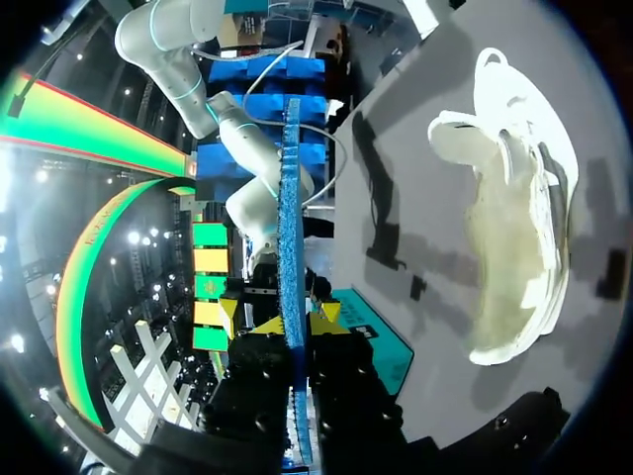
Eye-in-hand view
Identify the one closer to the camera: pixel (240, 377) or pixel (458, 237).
Pixel (240, 377)

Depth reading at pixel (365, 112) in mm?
536 mm

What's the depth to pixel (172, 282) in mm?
5649 mm

